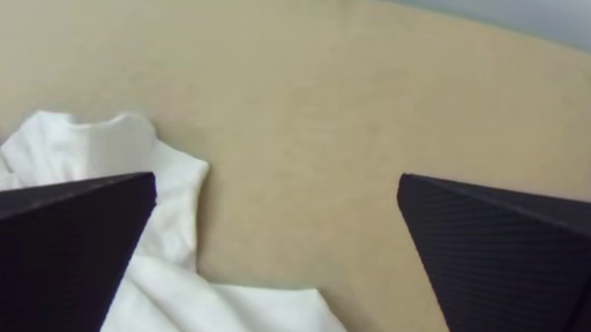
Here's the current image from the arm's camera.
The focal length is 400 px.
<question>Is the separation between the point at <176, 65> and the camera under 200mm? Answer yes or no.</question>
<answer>No.</answer>
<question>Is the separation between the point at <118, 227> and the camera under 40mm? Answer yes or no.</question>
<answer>No.</answer>
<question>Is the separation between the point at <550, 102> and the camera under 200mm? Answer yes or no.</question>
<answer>No.</answer>
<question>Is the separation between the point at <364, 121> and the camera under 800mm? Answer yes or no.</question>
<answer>Yes.</answer>
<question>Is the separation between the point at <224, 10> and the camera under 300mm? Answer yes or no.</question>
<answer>No.</answer>
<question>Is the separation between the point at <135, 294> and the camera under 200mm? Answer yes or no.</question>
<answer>No.</answer>
